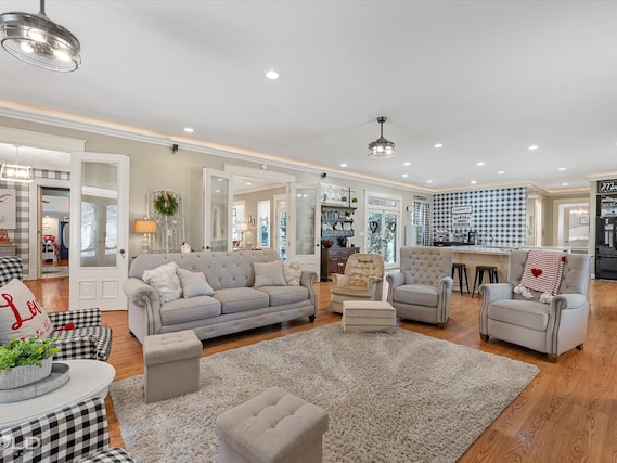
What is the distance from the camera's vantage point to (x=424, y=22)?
224cm

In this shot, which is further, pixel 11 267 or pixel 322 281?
pixel 322 281

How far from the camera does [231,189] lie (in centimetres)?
598

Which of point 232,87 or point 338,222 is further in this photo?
point 338,222

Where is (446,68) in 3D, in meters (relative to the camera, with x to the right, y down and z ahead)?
(1.28, -1.51, 2.88)

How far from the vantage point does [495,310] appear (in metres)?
3.46

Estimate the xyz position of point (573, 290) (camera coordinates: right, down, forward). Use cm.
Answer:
(290, 64, 337)

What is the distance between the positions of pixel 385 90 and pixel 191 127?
9.92 feet

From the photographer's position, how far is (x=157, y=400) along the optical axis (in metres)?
2.27

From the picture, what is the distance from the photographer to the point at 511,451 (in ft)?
5.92

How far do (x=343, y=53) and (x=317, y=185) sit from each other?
4578 millimetres

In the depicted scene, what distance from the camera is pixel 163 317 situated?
311cm

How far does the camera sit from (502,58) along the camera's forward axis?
2.67m

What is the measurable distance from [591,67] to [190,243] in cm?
582

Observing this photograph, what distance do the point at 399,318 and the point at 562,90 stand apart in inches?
130

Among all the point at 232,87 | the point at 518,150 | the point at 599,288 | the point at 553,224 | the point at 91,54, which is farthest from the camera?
the point at 553,224

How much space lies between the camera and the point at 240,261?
4317mm

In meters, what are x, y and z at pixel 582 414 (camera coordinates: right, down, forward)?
(1.93, 1.29, 2.16)

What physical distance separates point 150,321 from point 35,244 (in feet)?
21.8

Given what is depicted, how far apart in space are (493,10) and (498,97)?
162cm

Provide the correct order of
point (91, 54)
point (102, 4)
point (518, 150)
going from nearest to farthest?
point (102, 4)
point (91, 54)
point (518, 150)

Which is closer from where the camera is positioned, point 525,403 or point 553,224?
point 525,403

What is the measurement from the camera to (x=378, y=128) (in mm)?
4671
